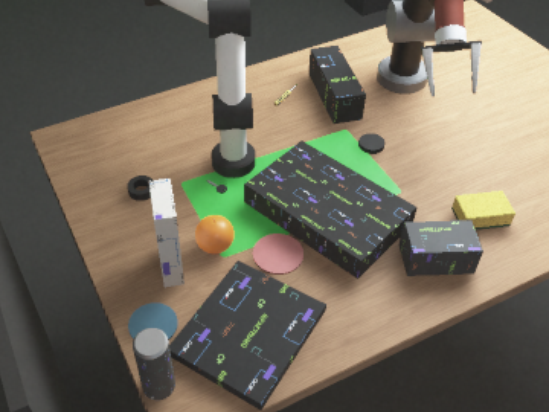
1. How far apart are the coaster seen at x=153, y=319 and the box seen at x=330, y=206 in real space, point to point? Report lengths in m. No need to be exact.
Roughly 0.4 metres in a straight line.
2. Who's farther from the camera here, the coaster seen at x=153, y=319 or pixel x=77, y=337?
pixel x=77, y=337
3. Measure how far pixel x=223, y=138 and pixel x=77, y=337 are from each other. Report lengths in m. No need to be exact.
About 1.0 metres apart.
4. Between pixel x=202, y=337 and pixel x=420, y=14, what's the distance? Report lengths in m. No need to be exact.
Looks like 0.9 metres.
